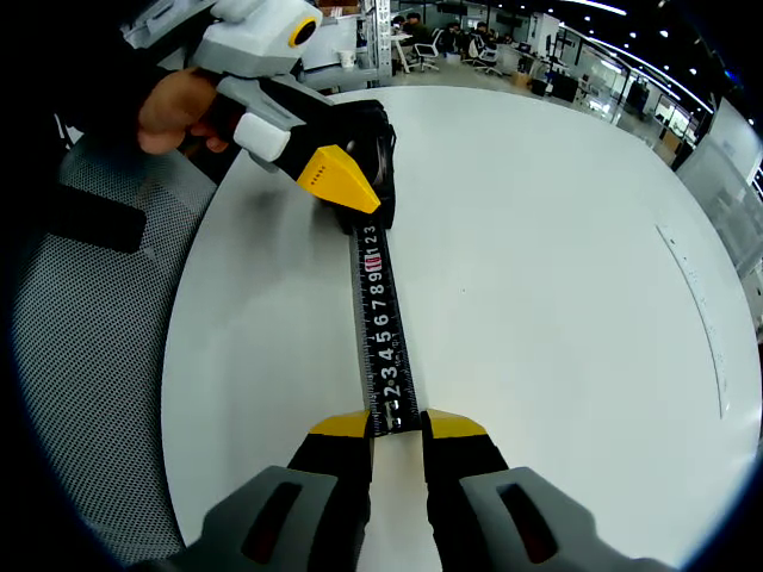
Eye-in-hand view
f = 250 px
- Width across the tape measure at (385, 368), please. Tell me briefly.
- For the tape measure at (385, 368), the width is 2.5 centimetres.
